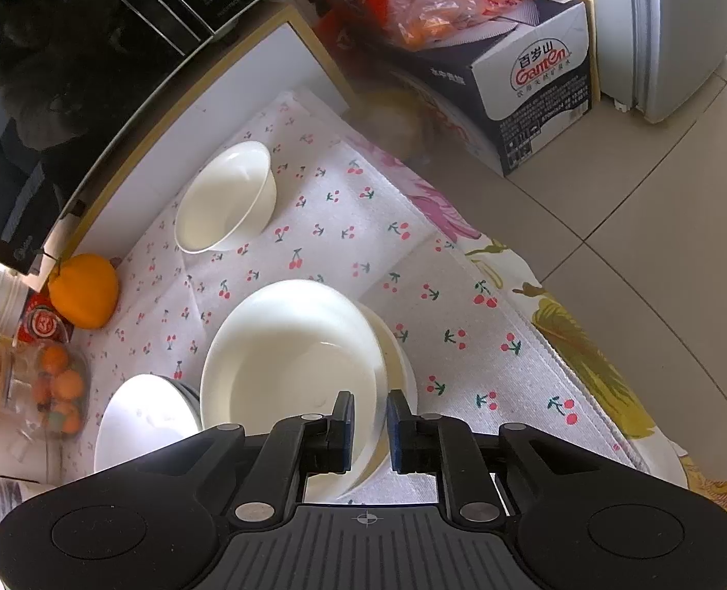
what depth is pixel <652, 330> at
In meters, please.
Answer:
0.402
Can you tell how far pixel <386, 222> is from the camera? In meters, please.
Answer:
0.257
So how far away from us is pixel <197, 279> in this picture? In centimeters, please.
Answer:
33.6
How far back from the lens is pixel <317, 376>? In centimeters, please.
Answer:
18.2
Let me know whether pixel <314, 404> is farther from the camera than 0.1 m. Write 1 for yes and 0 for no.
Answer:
1
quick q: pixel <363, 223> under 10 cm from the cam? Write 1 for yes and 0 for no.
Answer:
0
